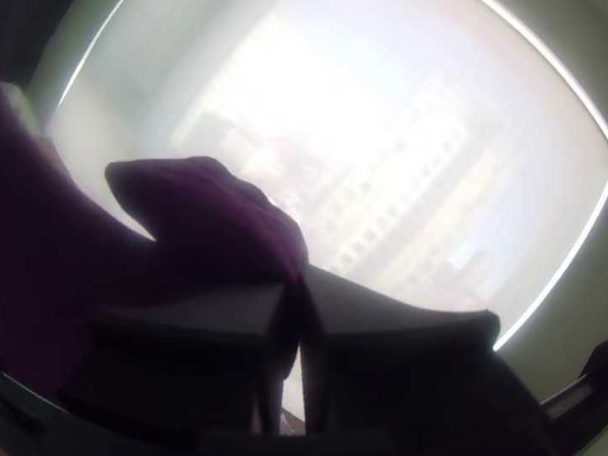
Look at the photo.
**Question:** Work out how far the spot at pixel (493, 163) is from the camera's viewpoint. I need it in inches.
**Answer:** 25.0 inches

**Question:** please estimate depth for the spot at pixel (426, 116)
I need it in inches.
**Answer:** 25.9 inches

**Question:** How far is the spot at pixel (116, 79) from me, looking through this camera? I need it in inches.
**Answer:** 31.3 inches

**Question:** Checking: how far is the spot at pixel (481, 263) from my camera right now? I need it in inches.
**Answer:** 26.9 inches

